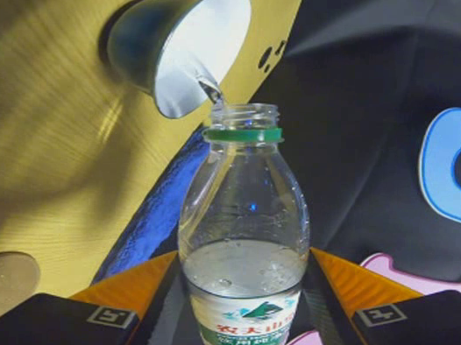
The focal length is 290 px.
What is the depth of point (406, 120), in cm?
60.5
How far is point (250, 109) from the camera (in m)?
0.118
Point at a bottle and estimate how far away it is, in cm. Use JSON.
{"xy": [244, 214], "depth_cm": 11.5}
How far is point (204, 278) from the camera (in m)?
0.117
